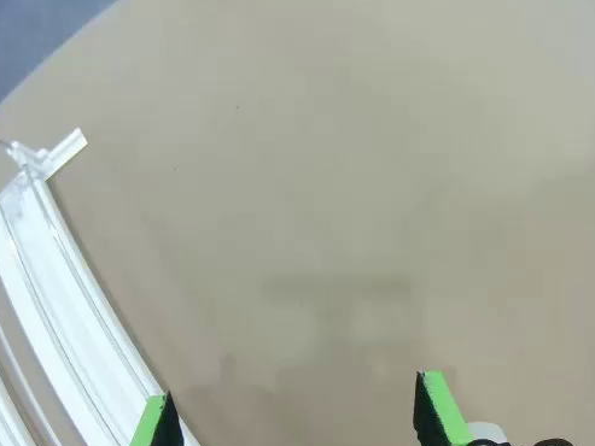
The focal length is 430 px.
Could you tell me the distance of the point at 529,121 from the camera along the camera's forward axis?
254mm

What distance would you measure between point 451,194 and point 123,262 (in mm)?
206

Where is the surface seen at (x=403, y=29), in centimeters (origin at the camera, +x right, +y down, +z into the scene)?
(7.3, -13.5, 27.8)

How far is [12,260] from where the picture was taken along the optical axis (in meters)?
0.266

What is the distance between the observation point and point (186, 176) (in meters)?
0.269

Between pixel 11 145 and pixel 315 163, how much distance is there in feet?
0.757

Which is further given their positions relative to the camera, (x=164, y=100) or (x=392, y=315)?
(x=164, y=100)

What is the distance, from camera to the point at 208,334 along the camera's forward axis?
0.803 ft

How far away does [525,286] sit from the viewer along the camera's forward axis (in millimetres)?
231

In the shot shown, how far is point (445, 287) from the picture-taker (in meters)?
0.237

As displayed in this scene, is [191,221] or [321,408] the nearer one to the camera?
[321,408]

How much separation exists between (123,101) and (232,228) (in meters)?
0.128

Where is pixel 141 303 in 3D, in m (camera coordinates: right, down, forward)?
(-0.096, 0.048, 0.253)

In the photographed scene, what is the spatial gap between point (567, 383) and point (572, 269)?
0.228 ft

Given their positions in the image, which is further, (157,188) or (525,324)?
(157,188)

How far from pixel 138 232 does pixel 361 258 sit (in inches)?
5.48

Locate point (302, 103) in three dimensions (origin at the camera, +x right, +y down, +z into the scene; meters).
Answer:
(0.003, -0.077, 0.272)

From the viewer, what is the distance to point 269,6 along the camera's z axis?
293mm

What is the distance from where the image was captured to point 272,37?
0.286 m

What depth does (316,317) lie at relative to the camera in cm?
24.1

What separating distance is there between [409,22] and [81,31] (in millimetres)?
259
